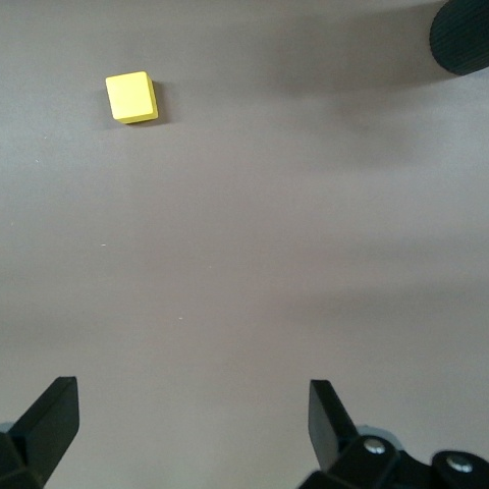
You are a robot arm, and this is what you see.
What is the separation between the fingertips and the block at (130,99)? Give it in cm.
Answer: 40.1 cm
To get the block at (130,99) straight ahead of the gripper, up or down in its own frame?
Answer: up
